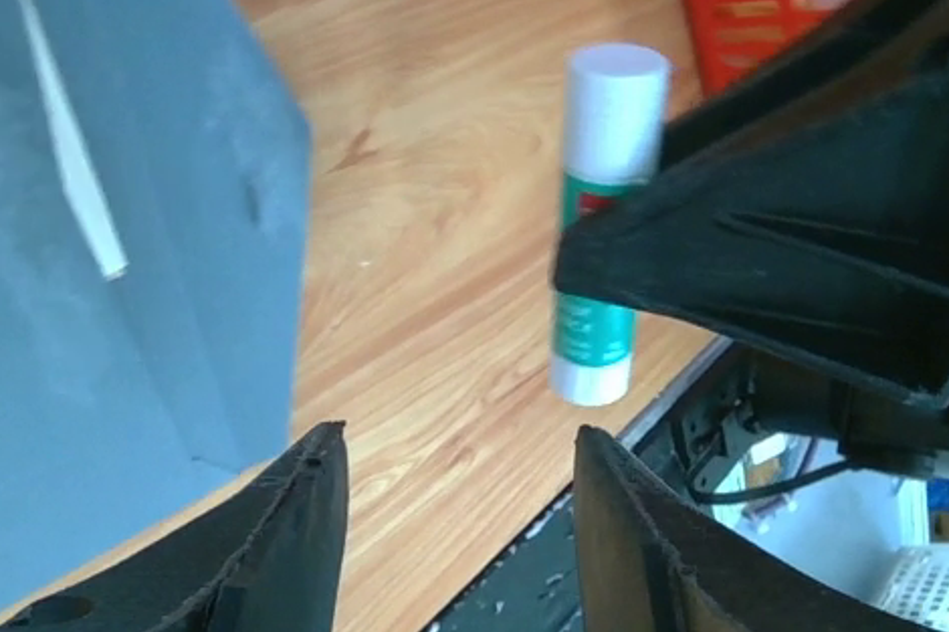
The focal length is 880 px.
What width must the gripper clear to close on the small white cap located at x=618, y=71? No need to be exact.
Probably around 2 cm.
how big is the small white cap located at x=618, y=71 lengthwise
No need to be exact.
Around 3 cm long.
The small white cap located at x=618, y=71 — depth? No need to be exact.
17 cm, roughly.
